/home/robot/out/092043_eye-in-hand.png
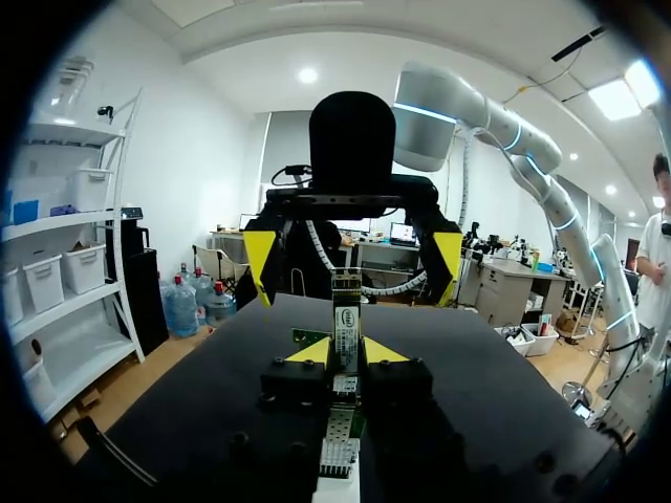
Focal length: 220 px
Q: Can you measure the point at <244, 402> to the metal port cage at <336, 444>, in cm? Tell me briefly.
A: Around 19.6 cm.
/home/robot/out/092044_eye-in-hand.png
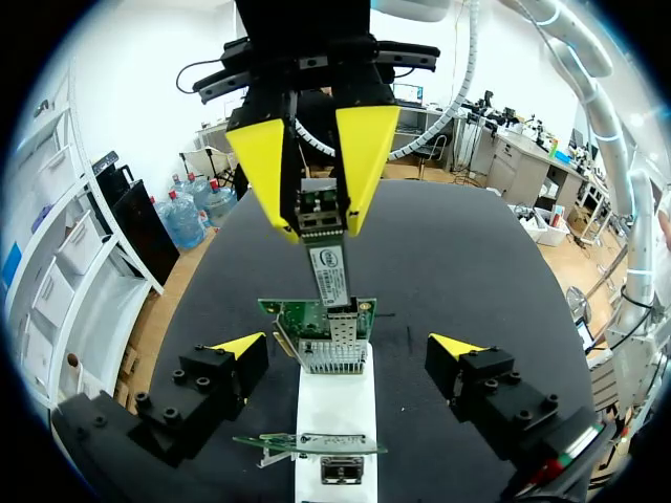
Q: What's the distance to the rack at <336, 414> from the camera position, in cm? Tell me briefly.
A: Close to 17.7 cm.
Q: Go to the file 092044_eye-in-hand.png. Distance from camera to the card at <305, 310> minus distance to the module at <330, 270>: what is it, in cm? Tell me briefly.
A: Roughly 2.5 cm farther from the camera.
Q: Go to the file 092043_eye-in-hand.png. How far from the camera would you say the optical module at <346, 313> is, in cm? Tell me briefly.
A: That's 11.2 cm.
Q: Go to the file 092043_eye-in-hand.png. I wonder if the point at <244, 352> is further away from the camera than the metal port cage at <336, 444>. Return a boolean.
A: True
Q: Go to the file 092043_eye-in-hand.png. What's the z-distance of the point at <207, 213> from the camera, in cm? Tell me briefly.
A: Roughly 219.4 cm from the viewpoint.
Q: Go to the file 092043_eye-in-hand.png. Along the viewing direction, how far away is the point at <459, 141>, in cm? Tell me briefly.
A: The camera is 263.6 cm from the point at <459, 141>.
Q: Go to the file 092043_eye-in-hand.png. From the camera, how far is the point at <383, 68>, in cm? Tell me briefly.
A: Roughly 158.9 cm from the viewpoint.
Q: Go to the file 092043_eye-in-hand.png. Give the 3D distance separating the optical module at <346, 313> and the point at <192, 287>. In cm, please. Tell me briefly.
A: Roughly 186.6 cm.
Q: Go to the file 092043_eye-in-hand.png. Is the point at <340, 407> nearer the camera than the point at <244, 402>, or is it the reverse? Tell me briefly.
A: The point at <340, 407> is nearer.
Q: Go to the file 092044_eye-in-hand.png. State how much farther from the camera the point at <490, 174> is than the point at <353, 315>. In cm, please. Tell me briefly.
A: Looks like 152.4 cm.
